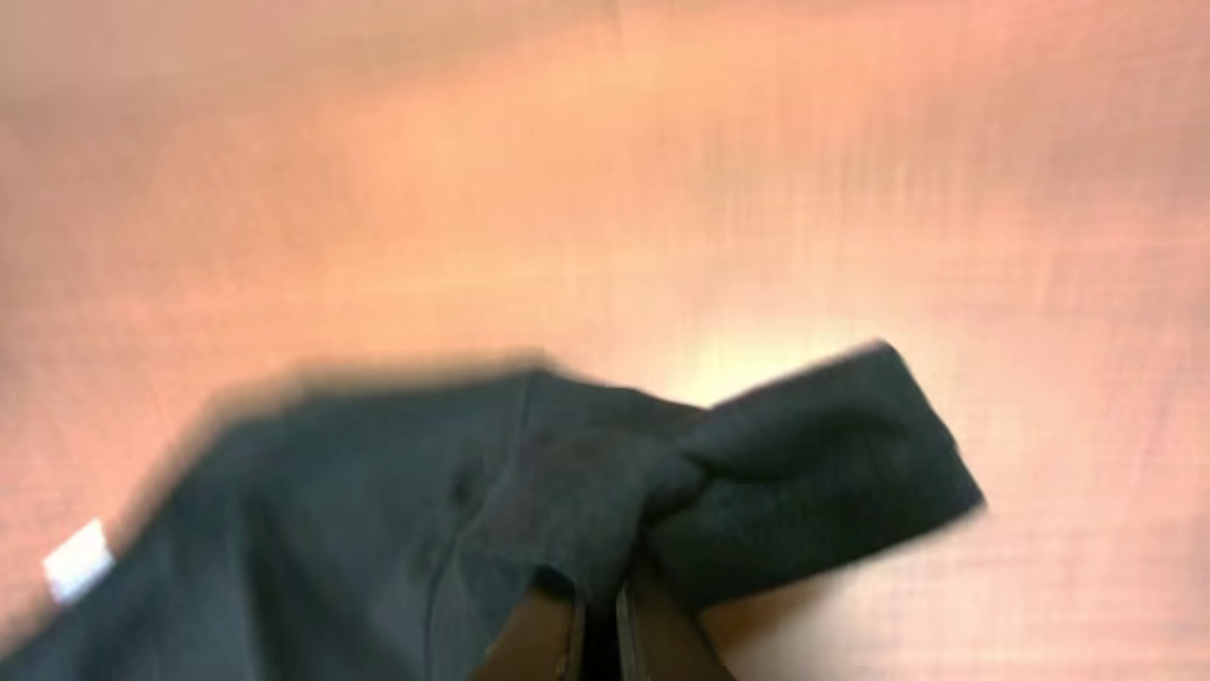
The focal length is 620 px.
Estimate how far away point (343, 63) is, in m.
0.344
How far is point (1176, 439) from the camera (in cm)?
19.3
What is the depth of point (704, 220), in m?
0.258
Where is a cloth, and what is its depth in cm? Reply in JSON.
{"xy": [337, 555], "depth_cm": 24.1}
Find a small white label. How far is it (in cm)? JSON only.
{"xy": [78, 564], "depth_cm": 26.6}
